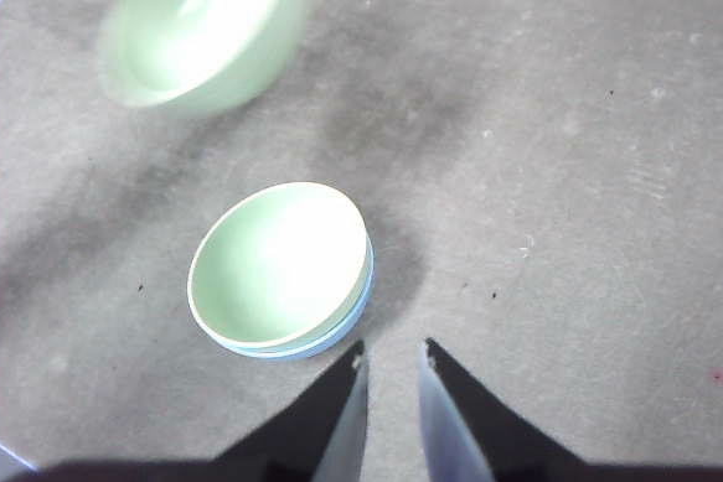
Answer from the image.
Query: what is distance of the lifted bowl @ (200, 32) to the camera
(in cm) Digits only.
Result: 42.4
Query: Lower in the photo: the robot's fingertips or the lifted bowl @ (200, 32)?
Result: the robot's fingertips
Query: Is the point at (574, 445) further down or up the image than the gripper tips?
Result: down
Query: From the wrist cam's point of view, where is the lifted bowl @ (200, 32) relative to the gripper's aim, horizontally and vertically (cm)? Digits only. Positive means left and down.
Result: (14.6, -6.9)
